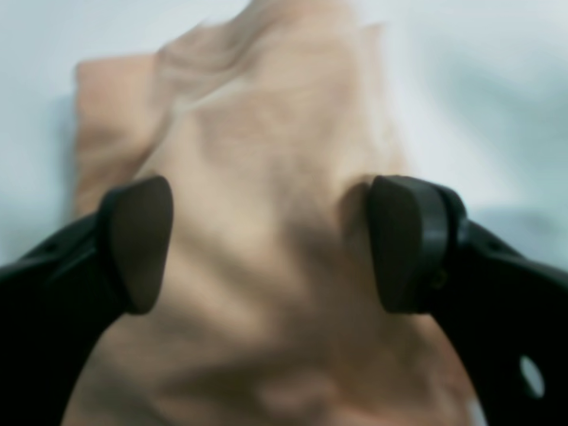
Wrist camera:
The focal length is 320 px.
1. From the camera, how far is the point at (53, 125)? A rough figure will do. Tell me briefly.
I'd say 180 millimeters.
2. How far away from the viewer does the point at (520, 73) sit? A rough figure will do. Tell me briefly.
Close to 155 millimeters.
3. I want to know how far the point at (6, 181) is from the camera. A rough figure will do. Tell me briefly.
Approximately 172 millimeters.
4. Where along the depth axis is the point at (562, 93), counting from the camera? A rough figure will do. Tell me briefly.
The point at (562, 93) sits about 150 millimeters away.
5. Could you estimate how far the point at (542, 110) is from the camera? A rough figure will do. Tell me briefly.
It's roughly 150 millimeters from the lens.
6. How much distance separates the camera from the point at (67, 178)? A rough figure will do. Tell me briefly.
171 millimeters.
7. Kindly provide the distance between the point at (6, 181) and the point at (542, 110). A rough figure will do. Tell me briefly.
Best guess: 275 millimeters.
